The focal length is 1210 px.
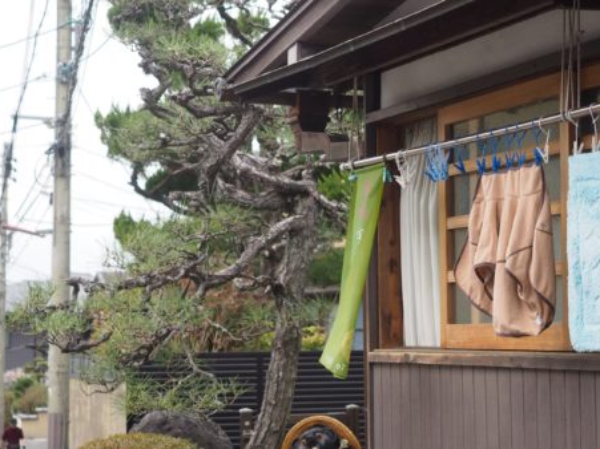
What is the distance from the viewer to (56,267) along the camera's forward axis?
19.9 meters

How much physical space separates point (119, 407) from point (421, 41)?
38.3 feet

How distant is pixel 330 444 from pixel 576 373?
4.36 meters

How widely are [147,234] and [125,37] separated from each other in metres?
3.70

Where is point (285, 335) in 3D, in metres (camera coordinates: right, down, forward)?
(-0.20, 1.56, 17.02)

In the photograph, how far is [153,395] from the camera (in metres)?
17.0

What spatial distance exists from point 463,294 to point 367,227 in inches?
37.5

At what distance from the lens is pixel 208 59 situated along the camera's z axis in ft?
55.2

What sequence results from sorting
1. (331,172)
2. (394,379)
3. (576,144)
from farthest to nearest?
1. (331,172)
2. (394,379)
3. (576,144)

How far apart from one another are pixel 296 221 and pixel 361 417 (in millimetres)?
5356

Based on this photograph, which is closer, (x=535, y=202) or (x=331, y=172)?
(x=535, y=202)

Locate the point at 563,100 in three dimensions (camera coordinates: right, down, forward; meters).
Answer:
(1.76, -0.83, 8.06)

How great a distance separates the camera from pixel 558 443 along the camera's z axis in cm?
809

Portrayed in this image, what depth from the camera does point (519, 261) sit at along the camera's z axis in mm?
7930

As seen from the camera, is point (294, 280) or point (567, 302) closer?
point (567, 302)

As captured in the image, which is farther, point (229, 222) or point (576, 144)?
point (229, 222)

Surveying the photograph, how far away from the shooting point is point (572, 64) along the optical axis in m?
8.19

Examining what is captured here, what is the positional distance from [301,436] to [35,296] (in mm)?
4712

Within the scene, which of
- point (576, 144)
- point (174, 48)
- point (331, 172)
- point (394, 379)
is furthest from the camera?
point (331, 172)

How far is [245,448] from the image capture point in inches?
649

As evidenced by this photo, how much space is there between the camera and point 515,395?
860 cm

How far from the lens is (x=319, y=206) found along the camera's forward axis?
1750cm

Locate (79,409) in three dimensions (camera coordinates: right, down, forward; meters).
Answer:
(-5.10, 4.28, 28.15)
